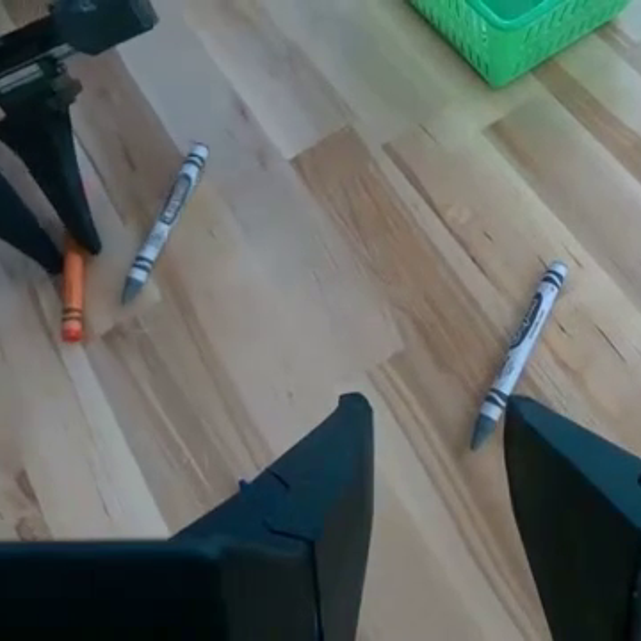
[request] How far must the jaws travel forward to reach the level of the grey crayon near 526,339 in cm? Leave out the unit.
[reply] 13.9
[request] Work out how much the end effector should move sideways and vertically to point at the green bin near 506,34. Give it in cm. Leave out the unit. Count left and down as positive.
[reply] [-4.0, -8.4]
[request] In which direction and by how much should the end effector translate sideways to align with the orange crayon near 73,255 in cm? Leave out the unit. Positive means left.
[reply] 16.8
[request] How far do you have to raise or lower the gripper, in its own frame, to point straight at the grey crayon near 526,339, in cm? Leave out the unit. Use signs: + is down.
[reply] 4.1
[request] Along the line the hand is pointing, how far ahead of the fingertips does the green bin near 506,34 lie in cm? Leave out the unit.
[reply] 18.6
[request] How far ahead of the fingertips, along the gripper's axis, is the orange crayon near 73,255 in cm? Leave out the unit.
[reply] 18.1
